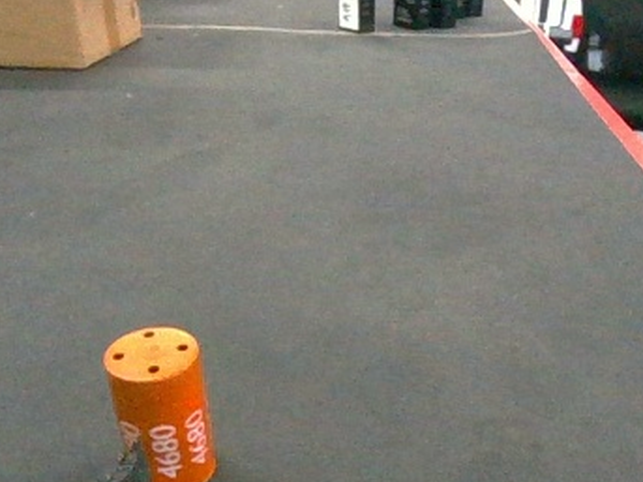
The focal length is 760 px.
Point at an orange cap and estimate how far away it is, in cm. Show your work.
Position in the image: (154, 362)
Endpoints: (120, 423), (207, 402)
Apparent span = sqrt((207 - 120)^2 + (423 - 402)^2) = 89 px
Actual span ≈ 4.3 cm
Distance from the camera = focal length * actual span / apparent span = 760 * 4.3 / 89 = 36.7 cm
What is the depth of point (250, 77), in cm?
114.6
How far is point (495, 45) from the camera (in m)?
1.396
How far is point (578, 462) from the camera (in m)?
0.424
